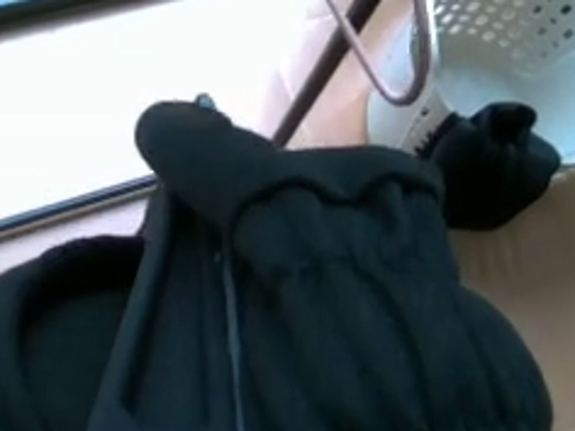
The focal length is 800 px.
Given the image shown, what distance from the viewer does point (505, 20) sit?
4.807ft

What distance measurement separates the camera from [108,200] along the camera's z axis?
128.0 cm

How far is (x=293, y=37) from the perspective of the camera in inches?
58.64

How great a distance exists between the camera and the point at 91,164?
1.302 meters

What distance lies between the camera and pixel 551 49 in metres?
1.454

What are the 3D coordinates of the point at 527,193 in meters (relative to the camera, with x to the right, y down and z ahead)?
(0.329, -0.030, 1.153)

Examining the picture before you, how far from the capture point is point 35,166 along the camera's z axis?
1.276 metres

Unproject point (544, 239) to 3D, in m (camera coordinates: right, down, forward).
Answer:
(0.455, 0.044, 1.489)

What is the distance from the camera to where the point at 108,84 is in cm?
135.9

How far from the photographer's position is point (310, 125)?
4.723 ft

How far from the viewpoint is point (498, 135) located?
113.4 cm
